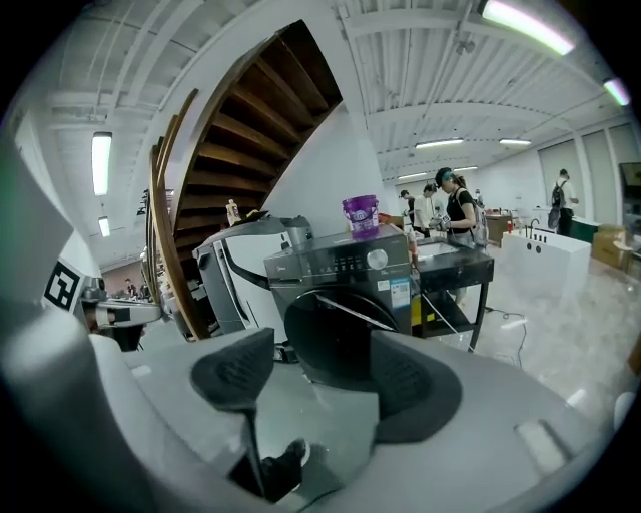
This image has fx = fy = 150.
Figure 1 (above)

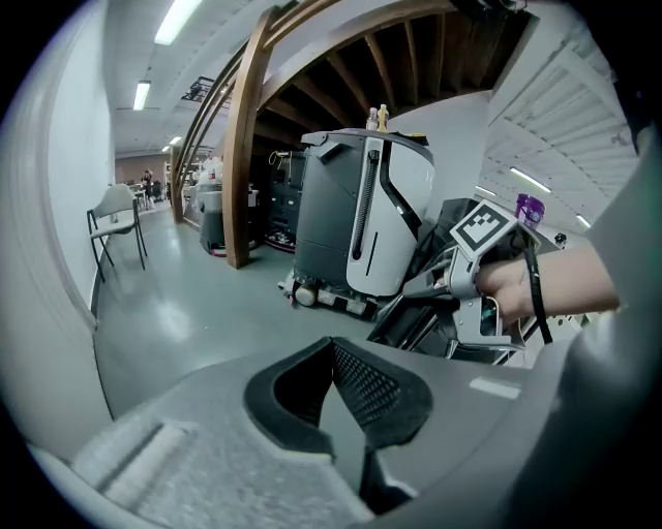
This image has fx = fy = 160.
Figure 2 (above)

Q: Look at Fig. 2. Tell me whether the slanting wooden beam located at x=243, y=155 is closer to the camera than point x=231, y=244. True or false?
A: true
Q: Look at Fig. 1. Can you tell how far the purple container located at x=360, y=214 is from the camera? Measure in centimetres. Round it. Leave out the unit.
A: 64
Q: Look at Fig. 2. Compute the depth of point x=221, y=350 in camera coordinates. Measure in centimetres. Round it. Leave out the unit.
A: 64
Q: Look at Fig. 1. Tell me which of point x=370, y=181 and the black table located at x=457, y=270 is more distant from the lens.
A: point x=370, y=181
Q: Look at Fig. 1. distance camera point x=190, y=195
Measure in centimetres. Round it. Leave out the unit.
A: 119
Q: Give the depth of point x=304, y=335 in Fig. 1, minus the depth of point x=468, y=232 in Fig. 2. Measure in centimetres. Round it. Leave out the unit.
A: 47
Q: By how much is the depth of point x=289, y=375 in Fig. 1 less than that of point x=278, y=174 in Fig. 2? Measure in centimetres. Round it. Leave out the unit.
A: 50
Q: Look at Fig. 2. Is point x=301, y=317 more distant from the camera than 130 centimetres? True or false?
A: false
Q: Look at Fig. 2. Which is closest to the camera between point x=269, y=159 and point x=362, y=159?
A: point x=362, y=159
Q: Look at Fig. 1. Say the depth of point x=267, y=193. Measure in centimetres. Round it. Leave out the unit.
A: 204
